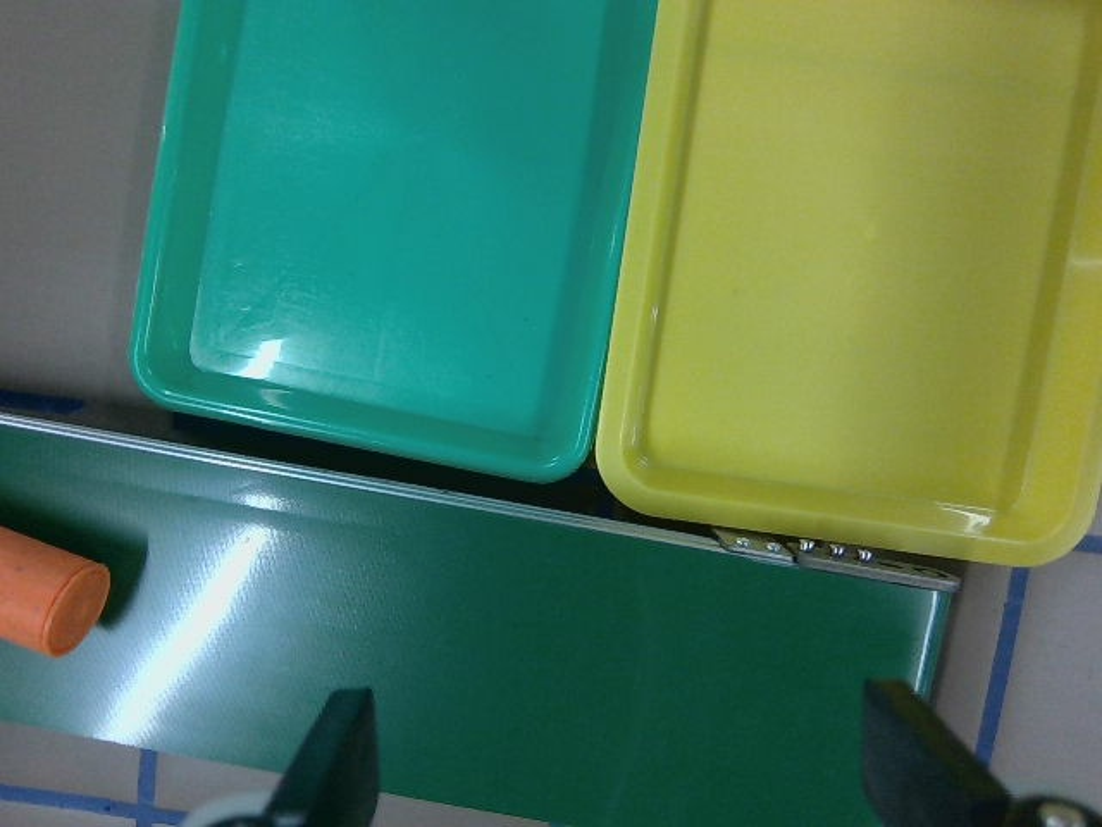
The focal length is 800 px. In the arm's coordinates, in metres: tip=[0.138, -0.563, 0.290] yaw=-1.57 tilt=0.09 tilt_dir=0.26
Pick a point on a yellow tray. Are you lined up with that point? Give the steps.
Yellow tray: at (854, 357)
Spot straight below the gripper: (592, 522)
Error right in the image ≈ 0.146 m
Error up in the image ≈ 0.078 m
Image right, in the arm's axes = (cos(yaw), sin(yaw)) = (cos(-1.57), sin(-1.57)) = (0.001, -1.000)
Image up, in the arm's axes = (-sin(yaw), cos(yaw)) = (1.000, 0.001)
Move = error right × image right + error up × image up = 0.146 × (0.001, -1.000) + 0.078 × (1.000, 0.001) = (0.078, -0.146) m
Goal = tip + move = (0.138, -0.563) + (0.078, -0.146) = (0.216, -0.709) m
Distance to move = √(0.078² + (-0.146)²) = 0.166 m
Lined up (within 0.02 m)? 0.166 ≥ 0.02, so no
